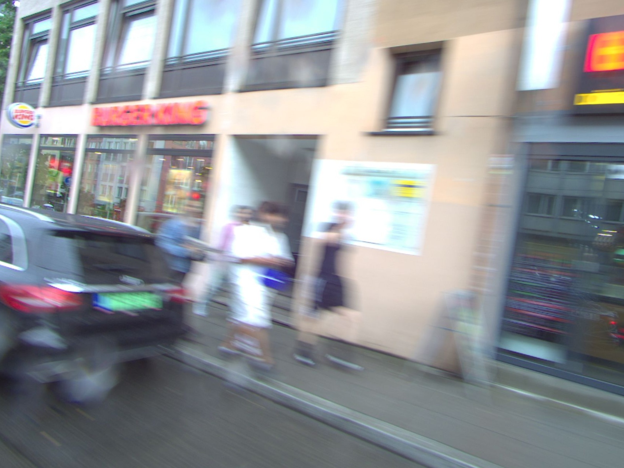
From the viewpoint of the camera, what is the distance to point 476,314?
4395 mm

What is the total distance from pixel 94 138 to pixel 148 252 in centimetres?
668

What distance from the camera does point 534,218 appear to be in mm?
4436

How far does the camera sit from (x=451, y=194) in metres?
4.84

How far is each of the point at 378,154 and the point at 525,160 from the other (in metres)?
1.84

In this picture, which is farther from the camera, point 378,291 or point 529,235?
point 378,291

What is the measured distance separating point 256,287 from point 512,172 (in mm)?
3205

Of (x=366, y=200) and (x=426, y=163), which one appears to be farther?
(x=366, y=200)

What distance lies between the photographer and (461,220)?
472 cm

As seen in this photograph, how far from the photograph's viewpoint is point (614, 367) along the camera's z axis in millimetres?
4804

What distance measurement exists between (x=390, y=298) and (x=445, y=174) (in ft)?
5.63

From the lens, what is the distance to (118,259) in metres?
3.32

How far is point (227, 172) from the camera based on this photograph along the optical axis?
709 cm

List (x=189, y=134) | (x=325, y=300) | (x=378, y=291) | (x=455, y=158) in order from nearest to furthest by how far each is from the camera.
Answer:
(x=325, y=300) → (x=455, y=158) → (x=378, y=291) → (x=189, y=134)

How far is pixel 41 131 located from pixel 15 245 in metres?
9.79

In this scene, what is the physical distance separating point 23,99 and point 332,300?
1262 cm

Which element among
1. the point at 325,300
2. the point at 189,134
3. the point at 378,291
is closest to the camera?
the point at 325,300

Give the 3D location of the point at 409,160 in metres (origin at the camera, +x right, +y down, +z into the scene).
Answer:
(1.31, -0.94, 5.13)

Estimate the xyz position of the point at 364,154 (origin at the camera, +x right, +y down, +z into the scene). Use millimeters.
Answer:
(761, -1095, 5540)

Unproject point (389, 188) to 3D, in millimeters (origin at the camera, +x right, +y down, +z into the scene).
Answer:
(1062, -590, 5272)

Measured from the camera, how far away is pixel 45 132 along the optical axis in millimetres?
10874

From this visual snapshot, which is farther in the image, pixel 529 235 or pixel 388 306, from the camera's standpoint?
pixel 388 306

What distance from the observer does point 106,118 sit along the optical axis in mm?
9003
